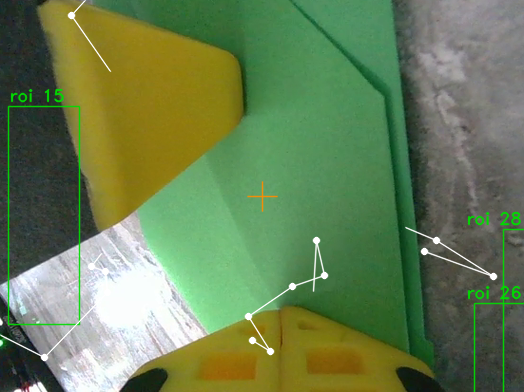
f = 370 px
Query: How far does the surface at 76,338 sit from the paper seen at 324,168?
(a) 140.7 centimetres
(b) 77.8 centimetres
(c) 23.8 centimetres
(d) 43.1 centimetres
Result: c
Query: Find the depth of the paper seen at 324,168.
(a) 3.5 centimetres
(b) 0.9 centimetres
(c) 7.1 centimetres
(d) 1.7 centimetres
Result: c
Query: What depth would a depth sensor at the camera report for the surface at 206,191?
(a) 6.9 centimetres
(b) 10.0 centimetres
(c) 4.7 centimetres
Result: b
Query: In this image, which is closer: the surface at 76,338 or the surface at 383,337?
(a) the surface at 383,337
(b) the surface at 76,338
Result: a
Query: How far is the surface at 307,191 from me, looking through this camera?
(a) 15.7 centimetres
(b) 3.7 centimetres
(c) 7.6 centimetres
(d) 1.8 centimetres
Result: c
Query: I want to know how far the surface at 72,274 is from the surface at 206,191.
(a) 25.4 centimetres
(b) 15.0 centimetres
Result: b
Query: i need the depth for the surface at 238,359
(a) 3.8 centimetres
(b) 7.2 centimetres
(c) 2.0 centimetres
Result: b
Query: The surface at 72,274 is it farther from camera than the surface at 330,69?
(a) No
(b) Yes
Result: b
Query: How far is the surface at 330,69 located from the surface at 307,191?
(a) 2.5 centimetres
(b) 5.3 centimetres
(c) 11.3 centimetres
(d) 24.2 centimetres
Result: a
